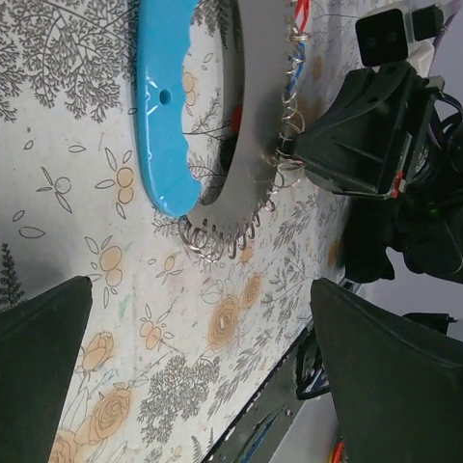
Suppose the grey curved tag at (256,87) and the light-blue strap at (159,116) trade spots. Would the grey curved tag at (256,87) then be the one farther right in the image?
no

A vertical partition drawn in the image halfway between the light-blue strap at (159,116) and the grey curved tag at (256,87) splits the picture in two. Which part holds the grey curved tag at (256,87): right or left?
right

